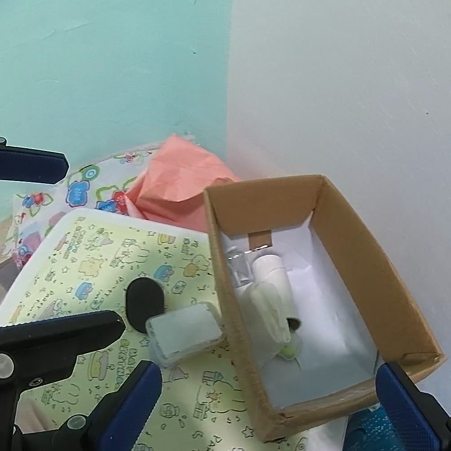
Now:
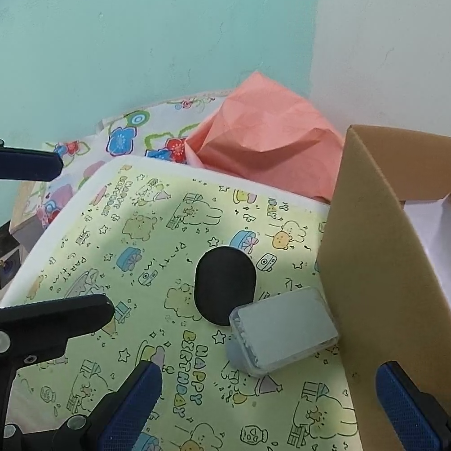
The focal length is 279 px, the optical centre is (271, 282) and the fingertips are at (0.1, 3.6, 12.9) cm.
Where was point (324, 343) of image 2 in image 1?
[211, 340]
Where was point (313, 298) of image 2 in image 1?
[205, 309]
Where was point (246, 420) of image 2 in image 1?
[163, 399]
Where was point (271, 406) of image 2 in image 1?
[180, 389]
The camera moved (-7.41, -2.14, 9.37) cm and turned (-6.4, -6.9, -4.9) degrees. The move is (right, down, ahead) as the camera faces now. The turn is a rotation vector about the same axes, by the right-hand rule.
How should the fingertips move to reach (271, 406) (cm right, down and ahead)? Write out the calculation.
In image 1: (180, 389)
Lens distortion: too large to triangulate
Estimated depth ≈ 21.0 cm
Right of the camera ≈ 0.0 cm
Down from the camera ≈ 10.1 cm
From the fingertips = (right, down, depth) − fingertips = (0.0, 10.1, 21.0) − (0.1, 3.6, 12.9) = (-0.1, 6.5, 8.1) cm
Would closing now pinch that exact spot? no
